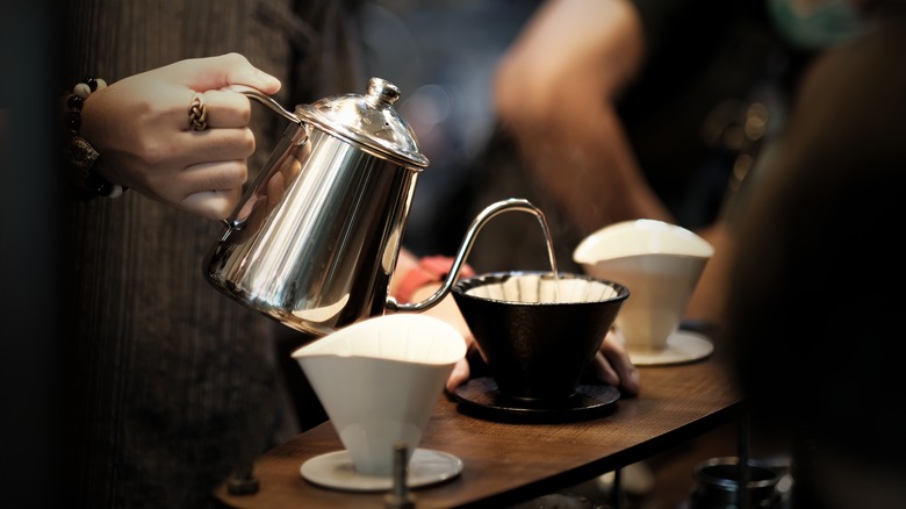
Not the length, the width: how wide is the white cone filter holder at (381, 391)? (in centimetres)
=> About 11.1 cm, judging by the image.
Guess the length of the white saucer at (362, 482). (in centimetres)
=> That's around 9.9 cm.
